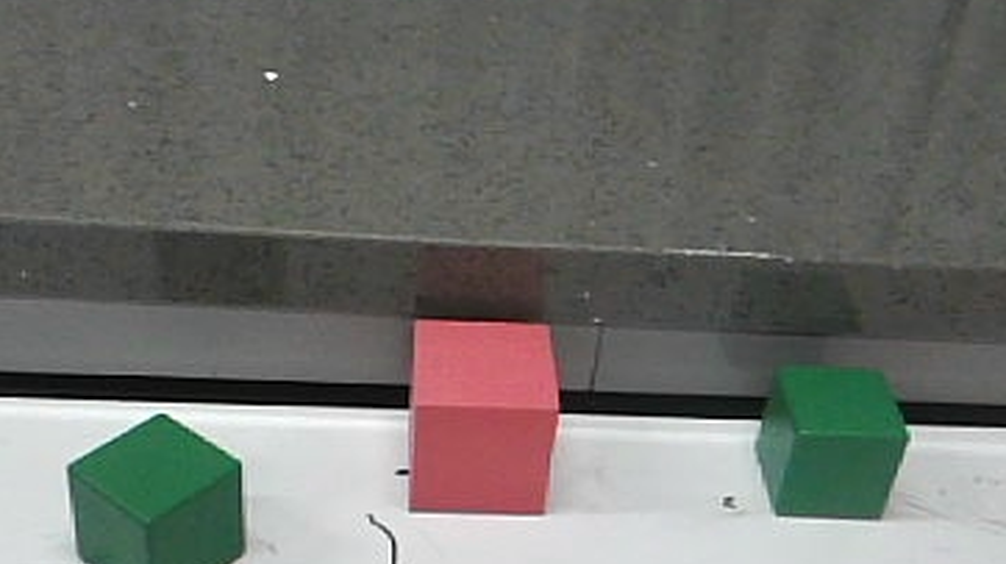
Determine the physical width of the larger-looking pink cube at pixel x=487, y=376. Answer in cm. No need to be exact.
That'd be about 6 centimeters.

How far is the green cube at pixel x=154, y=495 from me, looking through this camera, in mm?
The green cube at pixel x=154, y=495 sits about 507 millimeters away.

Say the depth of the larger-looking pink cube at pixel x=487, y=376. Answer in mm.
The camera is 562 millimeters from the larger-looking pink cube at pixel x=487, y=376.

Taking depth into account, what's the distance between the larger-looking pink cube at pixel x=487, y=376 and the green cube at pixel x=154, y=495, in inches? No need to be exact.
That's roughly 6 inches.

